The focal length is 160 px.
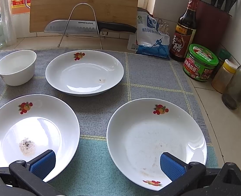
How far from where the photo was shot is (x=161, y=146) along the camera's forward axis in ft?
0.941

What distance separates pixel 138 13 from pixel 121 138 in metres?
0.424

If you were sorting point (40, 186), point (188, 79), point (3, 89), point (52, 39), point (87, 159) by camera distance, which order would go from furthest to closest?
point (52, 39), point (188, 79), point (3, 89), point (87, 159), point (40, 186)

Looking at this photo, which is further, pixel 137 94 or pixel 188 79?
pixel 188 79

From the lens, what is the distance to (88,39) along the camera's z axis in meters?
0.568

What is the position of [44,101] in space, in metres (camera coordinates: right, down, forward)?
(-0.149, 0.005, 0.298)

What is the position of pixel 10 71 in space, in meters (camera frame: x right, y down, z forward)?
(-0.296, -0.081, 0.367)

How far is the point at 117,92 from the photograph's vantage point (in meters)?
0.377

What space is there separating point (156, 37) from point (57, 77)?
1.087 ft

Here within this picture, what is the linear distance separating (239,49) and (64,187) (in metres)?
0.577

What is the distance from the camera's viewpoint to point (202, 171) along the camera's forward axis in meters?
0.074

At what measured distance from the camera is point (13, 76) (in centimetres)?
31.3

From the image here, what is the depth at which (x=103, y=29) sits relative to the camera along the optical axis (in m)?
0.495

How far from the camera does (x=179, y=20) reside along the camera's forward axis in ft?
1.512

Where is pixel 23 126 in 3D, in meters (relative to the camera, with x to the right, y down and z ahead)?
(-0.188, 0.052, 0.273)

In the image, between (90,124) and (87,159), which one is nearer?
(87,159)

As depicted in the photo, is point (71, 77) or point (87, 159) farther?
point (71, 77)

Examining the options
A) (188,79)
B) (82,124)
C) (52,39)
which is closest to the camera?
(82,124)

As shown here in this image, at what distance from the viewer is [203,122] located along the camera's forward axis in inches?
13.61

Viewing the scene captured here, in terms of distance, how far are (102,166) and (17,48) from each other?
53.4cm

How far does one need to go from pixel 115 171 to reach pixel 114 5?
479 mm

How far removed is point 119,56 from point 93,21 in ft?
0.467

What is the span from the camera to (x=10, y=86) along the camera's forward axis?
13.92 inches
